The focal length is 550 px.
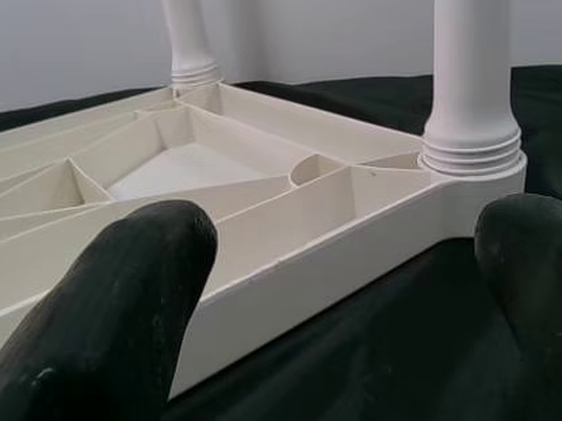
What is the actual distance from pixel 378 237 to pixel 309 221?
1.97 inches

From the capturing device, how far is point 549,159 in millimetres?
330

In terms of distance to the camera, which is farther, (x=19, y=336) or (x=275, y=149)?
(x=275, y=149)

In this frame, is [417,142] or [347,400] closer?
[347,400]

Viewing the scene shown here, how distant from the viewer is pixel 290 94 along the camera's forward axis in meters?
0.539

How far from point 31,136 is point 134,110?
88mm

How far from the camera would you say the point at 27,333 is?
0.063 m

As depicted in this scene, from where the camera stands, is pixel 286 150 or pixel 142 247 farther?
pixel 286 150

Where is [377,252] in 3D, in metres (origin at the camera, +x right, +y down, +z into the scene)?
(0.042, 0.018, 0.242)

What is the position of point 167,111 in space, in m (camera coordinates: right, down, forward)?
(-0.094, -0.082, 0.455)

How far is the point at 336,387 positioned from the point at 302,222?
0.346 feet

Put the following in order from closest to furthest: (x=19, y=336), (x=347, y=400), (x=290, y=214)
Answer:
(x=19, y=336) < (x=347, y=400) < (x=290, y=214)

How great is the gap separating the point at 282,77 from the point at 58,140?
23.5 centimetres

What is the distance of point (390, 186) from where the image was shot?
27.5cm

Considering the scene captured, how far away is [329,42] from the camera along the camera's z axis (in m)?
0.540

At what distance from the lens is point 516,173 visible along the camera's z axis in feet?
0.851

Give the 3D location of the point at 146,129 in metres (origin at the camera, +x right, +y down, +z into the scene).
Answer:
(-0.107, -0.065, 0.438)

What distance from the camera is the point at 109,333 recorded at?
0.209 feet

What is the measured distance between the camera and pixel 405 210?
245 mm

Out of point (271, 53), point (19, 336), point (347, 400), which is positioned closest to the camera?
point (19, 336)

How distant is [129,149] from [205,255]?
1.126 feet

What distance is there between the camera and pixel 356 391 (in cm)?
18.7

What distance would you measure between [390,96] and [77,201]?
280 millimetres
